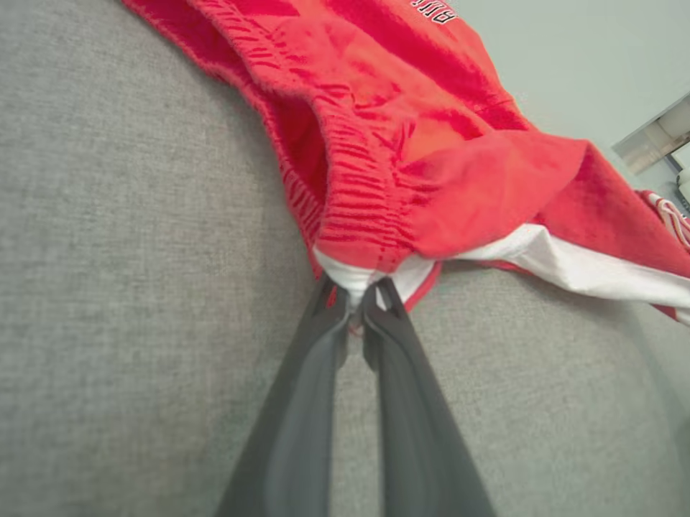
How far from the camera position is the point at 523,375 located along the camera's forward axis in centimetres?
16.5

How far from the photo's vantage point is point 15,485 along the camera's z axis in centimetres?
7.1

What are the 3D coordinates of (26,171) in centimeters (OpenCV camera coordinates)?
(-9.2, -2.5, 9.7)

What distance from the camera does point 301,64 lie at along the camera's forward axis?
15.0 cm

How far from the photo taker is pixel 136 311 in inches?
3.80

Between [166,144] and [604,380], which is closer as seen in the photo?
[166,144]

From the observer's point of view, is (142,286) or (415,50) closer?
(142,286)

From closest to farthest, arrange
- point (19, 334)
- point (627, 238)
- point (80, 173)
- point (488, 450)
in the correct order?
1. point (19, 334)
2. point (80, 173)
3. point (488, 450)
4. point (627, 238)

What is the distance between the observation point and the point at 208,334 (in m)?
0.10

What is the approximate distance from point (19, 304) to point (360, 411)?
10.0 centimetres

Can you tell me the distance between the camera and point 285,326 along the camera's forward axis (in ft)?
0.38

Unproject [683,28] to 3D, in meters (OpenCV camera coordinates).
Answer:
(0.761, -0.517, 0.726)

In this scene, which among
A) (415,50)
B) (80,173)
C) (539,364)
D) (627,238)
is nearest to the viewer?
(80,173)

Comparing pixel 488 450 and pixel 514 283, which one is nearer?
pixel 488 450

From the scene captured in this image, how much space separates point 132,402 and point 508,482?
0.14 metres

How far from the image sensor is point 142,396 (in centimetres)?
9.0

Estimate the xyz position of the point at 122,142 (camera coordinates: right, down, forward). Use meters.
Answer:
(-0.075, -0.039, 0.116)

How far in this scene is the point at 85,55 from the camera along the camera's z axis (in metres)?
0.12

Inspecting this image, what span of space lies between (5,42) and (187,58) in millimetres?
63

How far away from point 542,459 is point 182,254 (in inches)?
6.61

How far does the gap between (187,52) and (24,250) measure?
0.11 meters

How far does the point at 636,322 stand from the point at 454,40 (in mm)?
246

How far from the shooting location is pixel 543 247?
0.603ft
